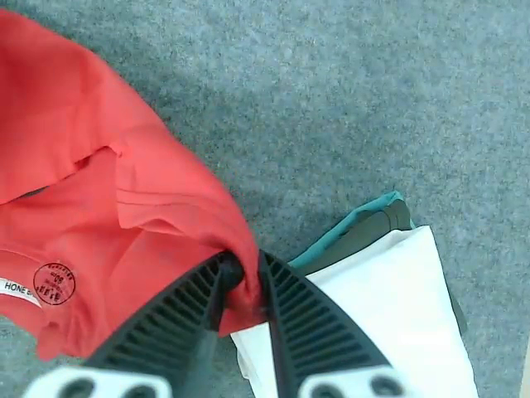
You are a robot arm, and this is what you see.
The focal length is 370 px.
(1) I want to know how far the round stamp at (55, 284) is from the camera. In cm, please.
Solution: 20.8 cm.
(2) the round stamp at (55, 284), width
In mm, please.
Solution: 24 mm.
